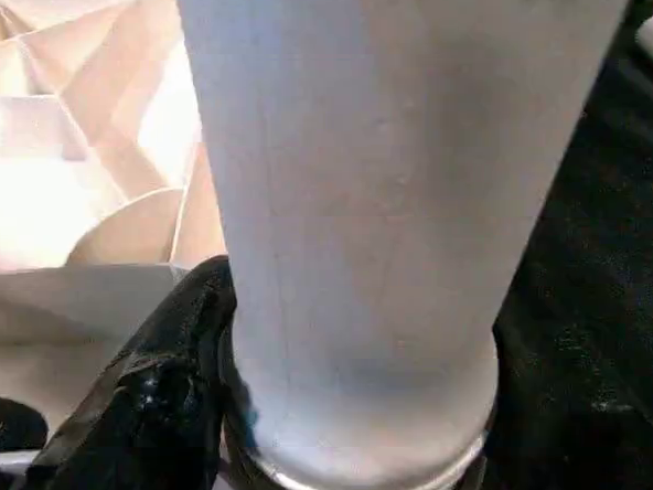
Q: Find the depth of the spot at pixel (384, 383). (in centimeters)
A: 6.4 cm
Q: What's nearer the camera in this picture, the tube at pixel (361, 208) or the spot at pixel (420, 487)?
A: the tube at pixel (361, 208)
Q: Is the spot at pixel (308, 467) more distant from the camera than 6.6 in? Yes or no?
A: no
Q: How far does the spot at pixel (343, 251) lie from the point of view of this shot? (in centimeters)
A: 5.0 cm
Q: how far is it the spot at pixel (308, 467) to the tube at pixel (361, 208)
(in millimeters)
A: 53 mm
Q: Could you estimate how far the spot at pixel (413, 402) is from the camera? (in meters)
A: 0.068 m
